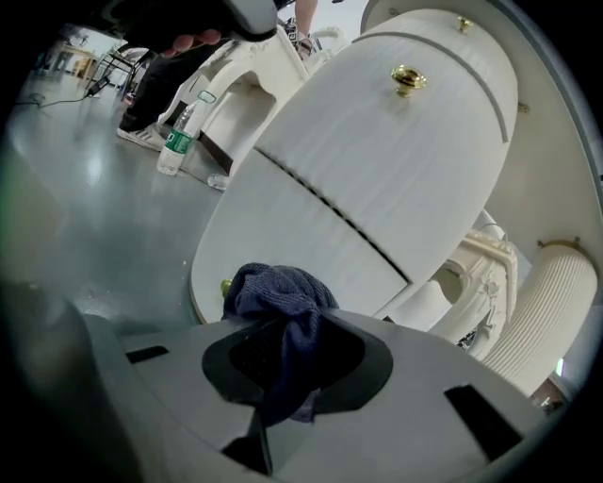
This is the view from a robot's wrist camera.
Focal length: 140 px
Relative to the camera, the point at (309,322) sits at a depth of 83 mm.
In the comparison between the point at (346,315) and the point at (250,118), the closer to the camera is the point at (346,315).
The camera sees the point at (366,321) at a depth of 78 mm.
The distance from the camera to the point at (399,332) is 61 mm.
The distance between the lens and the point at (304,308) is 88 mm.
The point at (323,322) appears at a camera distance of 82 mm.
The direct distance between the point at (323,322) and the point at (399,332) works out to 46 mm.
